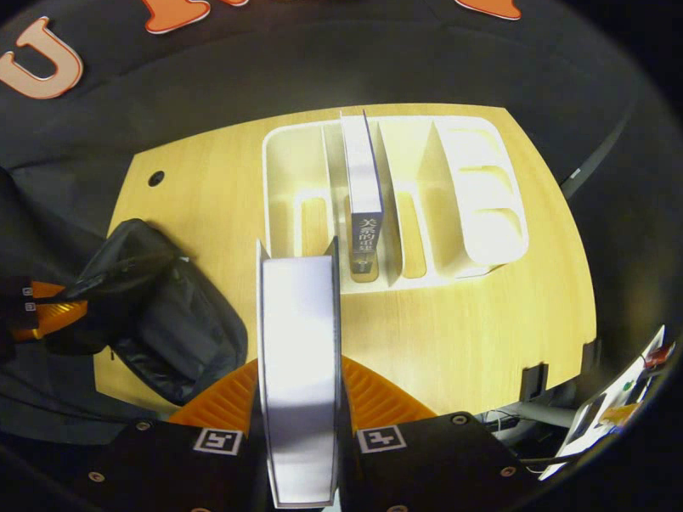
The white-covered book at column 298, row 361 has a depth from the camera of 10.5 cm.
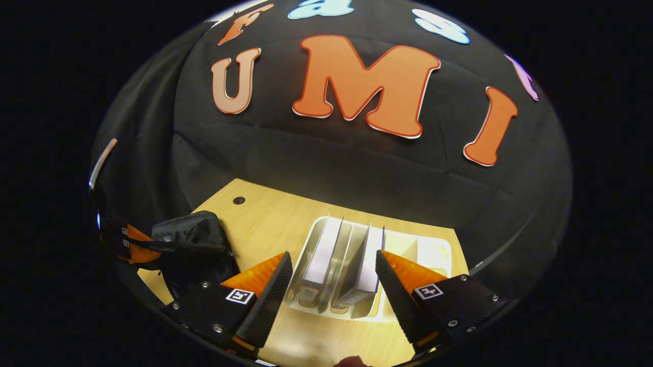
Pixel column 421, row 113 has a depth from the camera of 32.6 cm.
